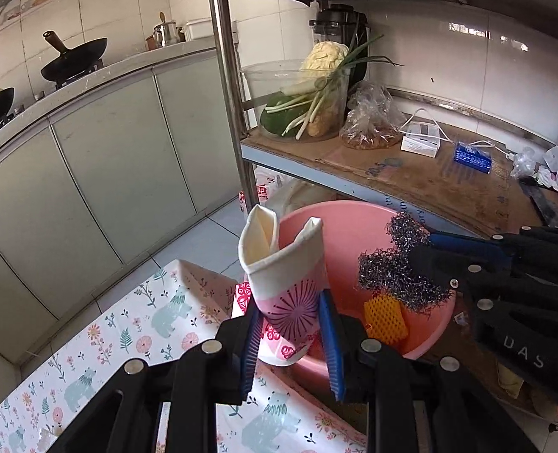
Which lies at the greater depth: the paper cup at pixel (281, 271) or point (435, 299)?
point (435, 299)
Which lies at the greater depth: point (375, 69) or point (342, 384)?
point (375, 69)
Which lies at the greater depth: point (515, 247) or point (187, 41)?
point (187, 41)
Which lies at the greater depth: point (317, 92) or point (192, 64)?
point (192, 64)
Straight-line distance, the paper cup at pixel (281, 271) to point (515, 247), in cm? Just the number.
13.8
